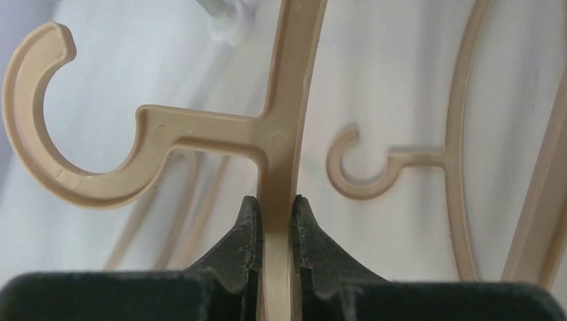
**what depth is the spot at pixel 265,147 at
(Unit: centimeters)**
The estimated depth of the spot at pixel 265,147 from the camera is 13.2 centimeters.

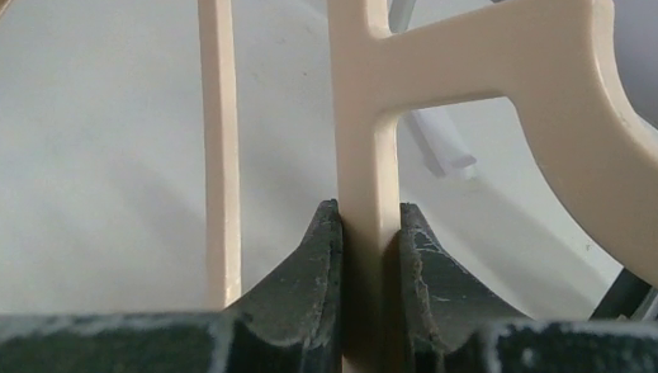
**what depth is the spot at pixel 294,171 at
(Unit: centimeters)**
The estimated depth of the spot at pixel 294,171 from the camera is 56.4 centimeters.

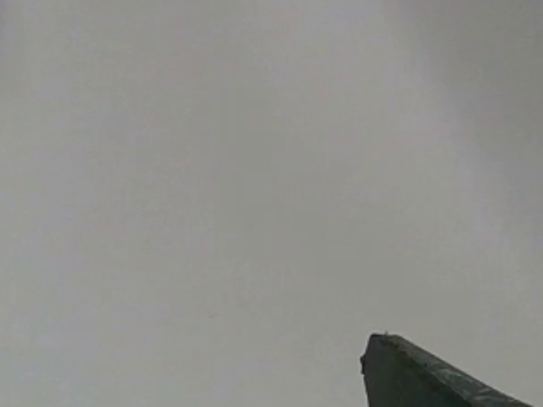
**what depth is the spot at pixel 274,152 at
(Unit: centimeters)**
The estimated depth of the spot at pixel 274,152 from the camera is 42.2 centimeters.

